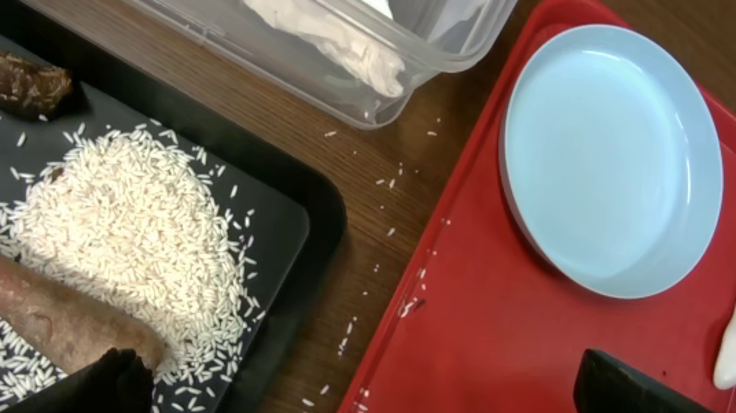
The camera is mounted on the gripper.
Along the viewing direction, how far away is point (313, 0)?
16.0 cm
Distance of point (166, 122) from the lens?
22.7 cm
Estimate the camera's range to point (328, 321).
24.8 cm
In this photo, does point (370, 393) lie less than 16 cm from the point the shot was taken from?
No
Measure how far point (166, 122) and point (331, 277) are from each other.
12.0 cm
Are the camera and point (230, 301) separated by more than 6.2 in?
Yes
